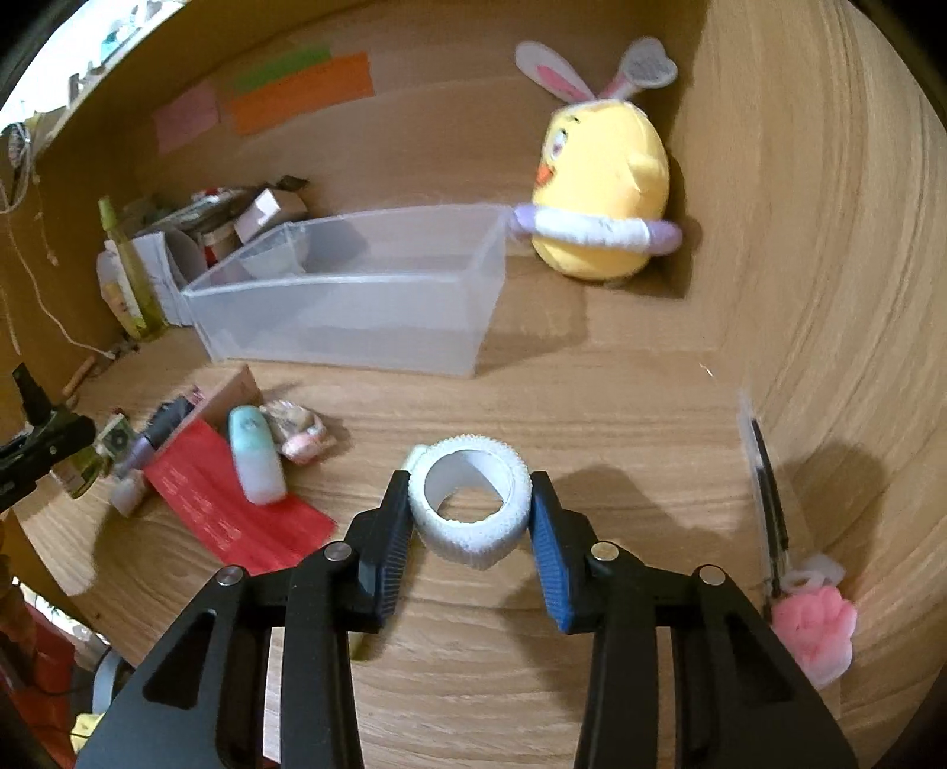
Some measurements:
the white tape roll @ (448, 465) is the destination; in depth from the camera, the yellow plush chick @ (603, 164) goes closer
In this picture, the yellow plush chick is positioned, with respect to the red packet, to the right.
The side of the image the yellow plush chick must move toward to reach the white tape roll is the left.
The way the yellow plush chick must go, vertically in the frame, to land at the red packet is down.
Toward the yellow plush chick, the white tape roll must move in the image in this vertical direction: up.
